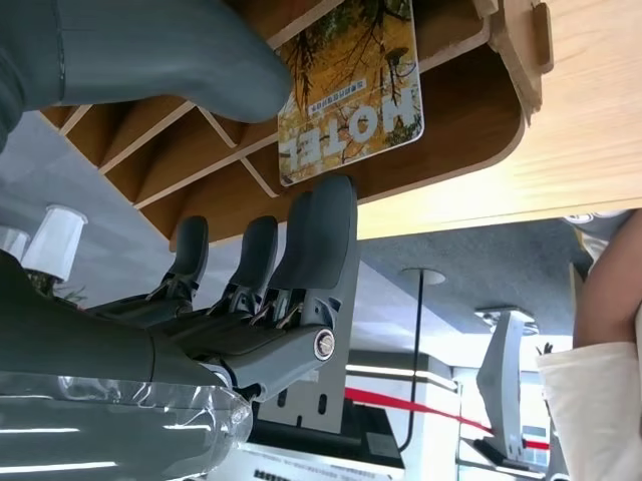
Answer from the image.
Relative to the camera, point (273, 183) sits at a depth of 16 centimetres.
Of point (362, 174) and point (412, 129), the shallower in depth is point (412, 129).
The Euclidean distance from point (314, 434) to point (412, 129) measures 97 centimetres.
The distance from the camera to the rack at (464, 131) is 12 centimetres.
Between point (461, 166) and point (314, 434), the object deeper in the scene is point (314, 434).
